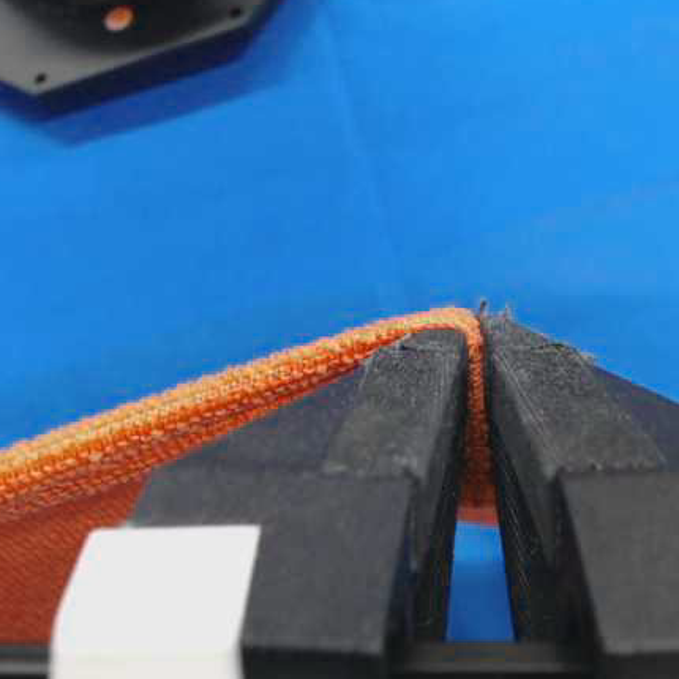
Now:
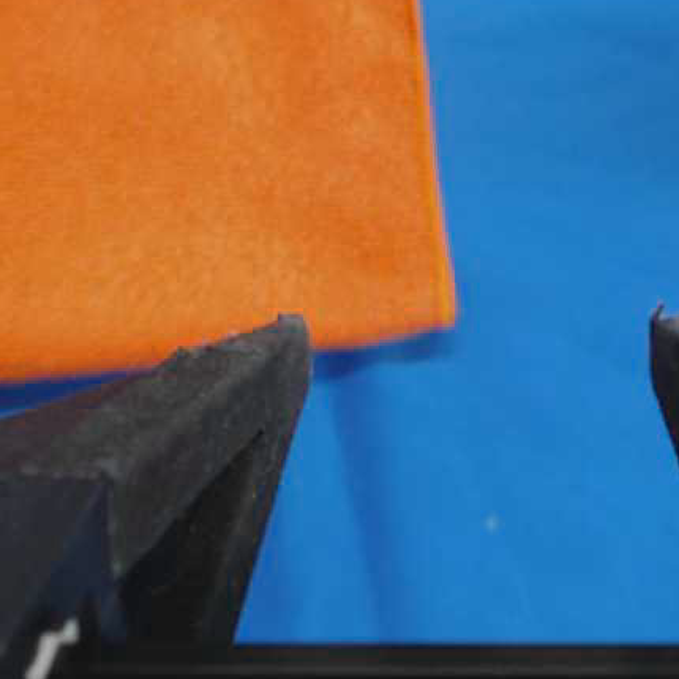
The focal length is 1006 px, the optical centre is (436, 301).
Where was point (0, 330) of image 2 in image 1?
out of view
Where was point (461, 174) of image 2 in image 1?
out of view
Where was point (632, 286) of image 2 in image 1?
out of view
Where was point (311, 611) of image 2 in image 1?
out of view
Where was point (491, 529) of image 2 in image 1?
out of view
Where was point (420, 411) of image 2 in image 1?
out of view
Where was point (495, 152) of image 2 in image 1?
out of view
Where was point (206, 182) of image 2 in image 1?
out of view
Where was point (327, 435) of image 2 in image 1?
out of view
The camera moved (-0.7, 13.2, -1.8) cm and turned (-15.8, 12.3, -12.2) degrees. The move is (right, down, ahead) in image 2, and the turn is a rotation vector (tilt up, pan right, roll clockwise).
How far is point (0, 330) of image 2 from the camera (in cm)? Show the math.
In image 1: out of view, so can't triangulate
Estimated depth ≈ 26.7 cm
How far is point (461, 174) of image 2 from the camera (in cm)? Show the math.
In image 1: out of view, so can't triangulate
Estimated depth ≈ 29.8 cm
